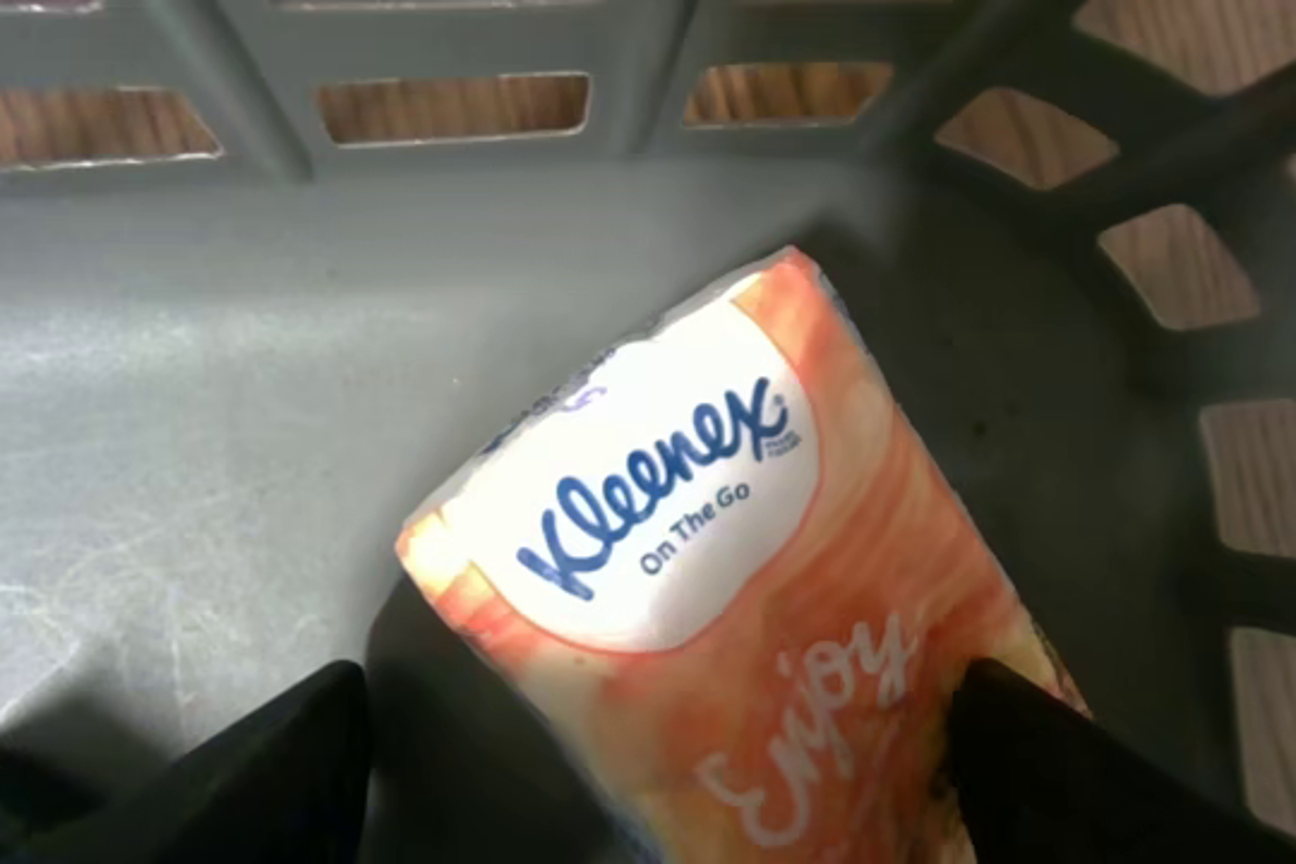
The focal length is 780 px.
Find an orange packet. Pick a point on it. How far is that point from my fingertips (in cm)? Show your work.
Where the fingertips would meet: at (645, 710), depth ≈ 9.5 cm
Orange packet: at (702, 555), depth ≈ 7.8 cm
Ahead = object depth − fingertip depth = 7.8 − 9.5 = -1.7 cm
Right of the fingertips ≈ 0.6 cm
Down from the fingertips ≈ -2.2 cm
Total distance = √(ahead² + right² + down²) = √((-1.7)² + 0.6² + (-2.2)²) = 2.8 cm
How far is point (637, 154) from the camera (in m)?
0.10
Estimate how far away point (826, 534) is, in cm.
8.2
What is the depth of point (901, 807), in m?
0.09
